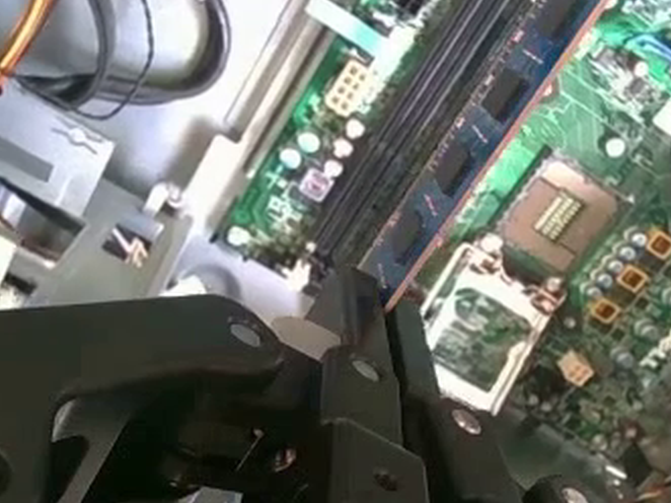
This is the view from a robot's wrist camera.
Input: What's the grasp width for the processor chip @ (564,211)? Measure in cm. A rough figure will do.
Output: The processor chip @ (564,211) is roughly 4 centimeters across.
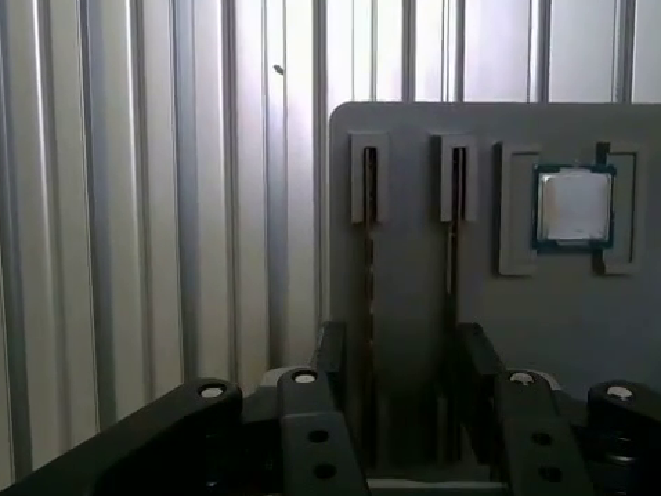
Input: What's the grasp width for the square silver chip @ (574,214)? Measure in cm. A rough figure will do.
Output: The square silver chip @ (574,214) is roughly 3 centimeters across.
